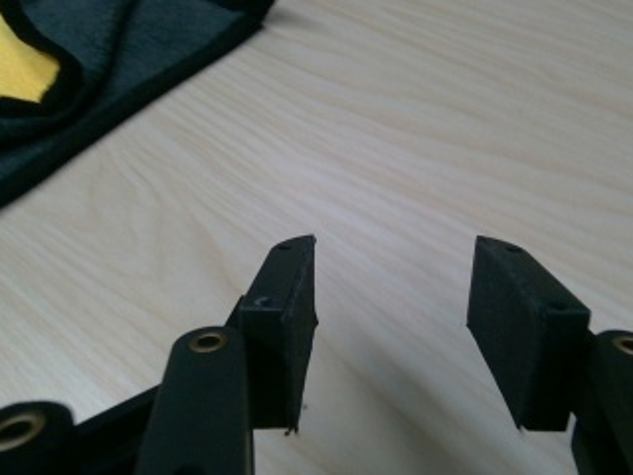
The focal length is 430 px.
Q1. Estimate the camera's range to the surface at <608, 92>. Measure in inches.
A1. Depth: 7.4 inches.

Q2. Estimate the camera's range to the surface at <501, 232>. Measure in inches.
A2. Depth: 6.0 inches.

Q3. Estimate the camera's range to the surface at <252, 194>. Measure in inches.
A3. Depth: 6.8 inches.

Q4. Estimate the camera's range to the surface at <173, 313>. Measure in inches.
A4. Depth: 5.8 inches.

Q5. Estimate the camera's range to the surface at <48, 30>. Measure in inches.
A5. Depth: 8.9 inches.

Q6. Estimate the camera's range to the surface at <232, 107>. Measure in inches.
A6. Depth: 8.0 inches.

